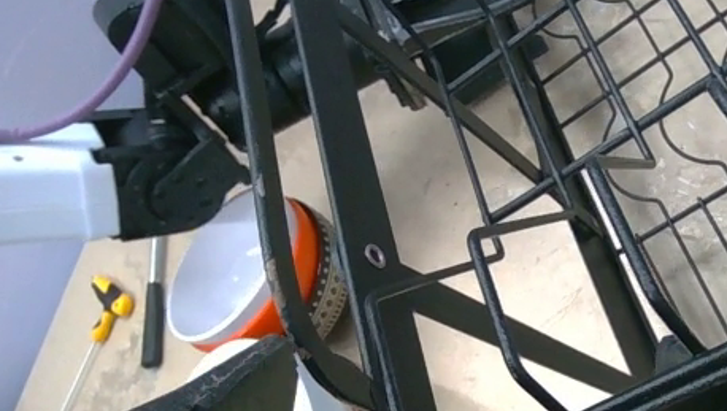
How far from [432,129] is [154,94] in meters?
0.183

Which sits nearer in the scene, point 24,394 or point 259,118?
point 259,118

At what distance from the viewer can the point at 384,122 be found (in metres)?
0.542

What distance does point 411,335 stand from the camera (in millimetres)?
144

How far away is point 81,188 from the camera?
0.416 meters

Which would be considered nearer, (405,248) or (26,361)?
(405,248)

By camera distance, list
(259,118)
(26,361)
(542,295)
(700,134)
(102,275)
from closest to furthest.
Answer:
(259,118), (700,134), (542,295), (102,275), (26,361)

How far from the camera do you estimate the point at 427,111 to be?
1.676ft

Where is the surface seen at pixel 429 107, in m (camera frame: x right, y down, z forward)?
(0.050, -0.071, 0.511)

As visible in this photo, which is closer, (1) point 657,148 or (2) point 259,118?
(2) point 259,118

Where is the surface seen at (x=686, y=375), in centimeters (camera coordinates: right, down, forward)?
(4.5, 2.4, 9.0)

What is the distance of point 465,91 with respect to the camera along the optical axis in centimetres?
46.2

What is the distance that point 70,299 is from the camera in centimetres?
80.3

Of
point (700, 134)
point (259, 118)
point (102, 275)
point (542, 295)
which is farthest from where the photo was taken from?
point (102, 275)

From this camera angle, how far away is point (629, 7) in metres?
0.416

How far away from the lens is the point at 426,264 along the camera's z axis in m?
0.459

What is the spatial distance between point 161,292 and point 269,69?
1.038ft

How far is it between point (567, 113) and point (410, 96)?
0.323ft

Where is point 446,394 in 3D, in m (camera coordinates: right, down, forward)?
(0.050, 0.114, 0.408)

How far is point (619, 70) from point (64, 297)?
662 millimetres

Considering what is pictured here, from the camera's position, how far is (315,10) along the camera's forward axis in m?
0.204

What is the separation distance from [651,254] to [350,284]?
255 millimetres

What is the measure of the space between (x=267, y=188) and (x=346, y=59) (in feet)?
0.166
